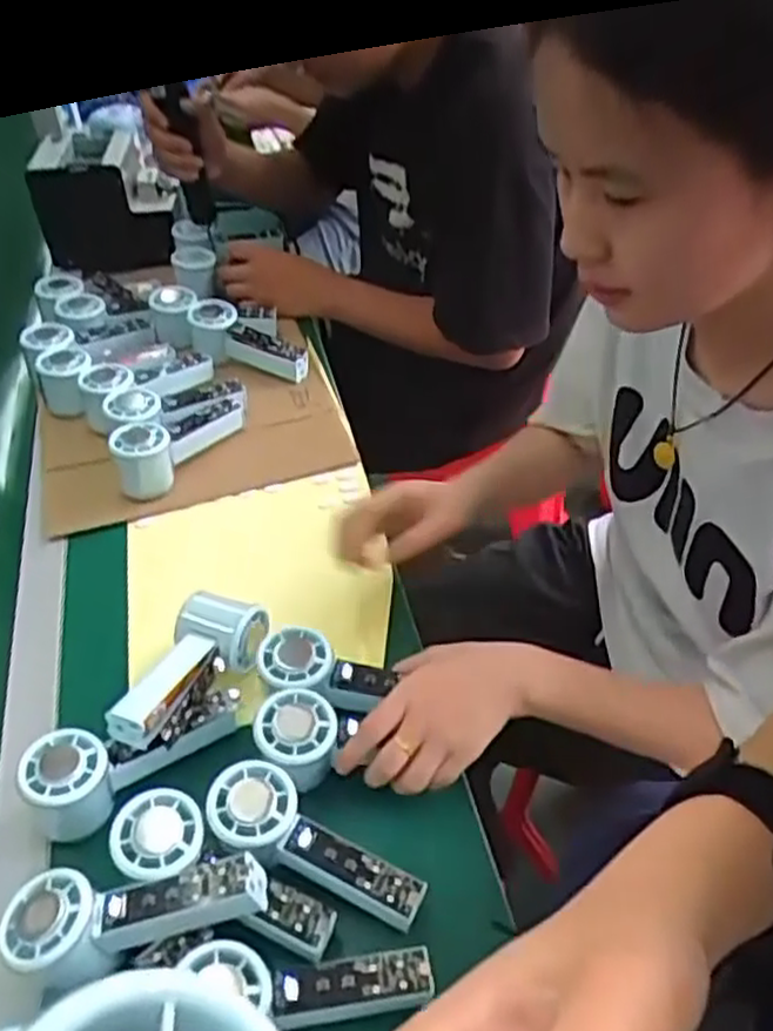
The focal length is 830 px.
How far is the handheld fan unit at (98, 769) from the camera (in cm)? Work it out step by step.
Edge pixels: (23, 802), (223, 664)
Actual size ≈ 17.6 cm
Size in pixels = √((223 − 23)² + (802 − 664)²) = 243 px
Distance = focal length × actual size / size in pixels = 830 × 17.6 / 243 = 60.1 cm
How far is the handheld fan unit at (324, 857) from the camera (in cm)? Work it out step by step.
Edge pixels: (210, 784), (427, 892)
Actual size ≈ 15.9 cm
Size in pixels = √((427 − 210)² + (892 − 784)²) = 242 px
Distance = focal length × actual size / size in pixels = 830 × 15.9 / 242 = 54.5 cm
